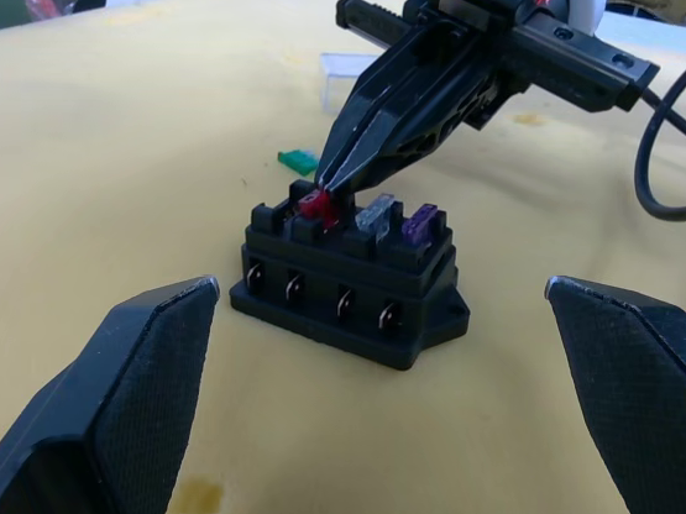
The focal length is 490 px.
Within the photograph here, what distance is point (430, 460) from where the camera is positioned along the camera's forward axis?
0.126 metres

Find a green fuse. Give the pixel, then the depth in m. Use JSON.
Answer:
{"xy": [299, 162], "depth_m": 0.227}

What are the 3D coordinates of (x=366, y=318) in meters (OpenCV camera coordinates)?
(0.007, 0.019, 0.151)

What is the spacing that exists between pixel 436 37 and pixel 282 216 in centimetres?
8.8

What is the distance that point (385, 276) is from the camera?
142 millimetres

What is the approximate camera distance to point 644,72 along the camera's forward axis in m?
0.152

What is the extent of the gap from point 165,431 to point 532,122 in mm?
288

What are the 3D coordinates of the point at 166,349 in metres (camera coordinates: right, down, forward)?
(-0.028, 0.014, 0.076)

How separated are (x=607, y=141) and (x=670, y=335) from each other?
0.829ft

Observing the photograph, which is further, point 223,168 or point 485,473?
point 223,168

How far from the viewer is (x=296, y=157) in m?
0.232

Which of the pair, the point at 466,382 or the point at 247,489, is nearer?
the point at 247,489

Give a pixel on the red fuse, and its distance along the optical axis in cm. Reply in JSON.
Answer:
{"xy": [317, 208], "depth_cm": 15.3}

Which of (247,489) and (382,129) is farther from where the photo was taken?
(382,129)

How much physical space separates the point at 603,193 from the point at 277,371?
0.187m

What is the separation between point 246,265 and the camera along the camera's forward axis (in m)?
0.158

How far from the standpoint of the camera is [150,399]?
0.070 metres

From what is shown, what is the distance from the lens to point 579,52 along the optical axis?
157 mm

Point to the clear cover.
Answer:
(345, 68)

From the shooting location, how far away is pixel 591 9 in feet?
0.606
